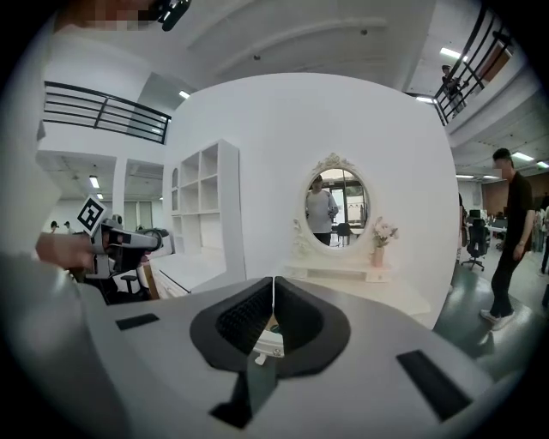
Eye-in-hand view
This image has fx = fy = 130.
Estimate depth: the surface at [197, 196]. 1.496 m
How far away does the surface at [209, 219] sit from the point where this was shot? 1.463 m
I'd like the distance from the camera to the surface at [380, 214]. 0.715 m
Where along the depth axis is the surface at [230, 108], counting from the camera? 1.281 m
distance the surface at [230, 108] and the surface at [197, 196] 1.182 m
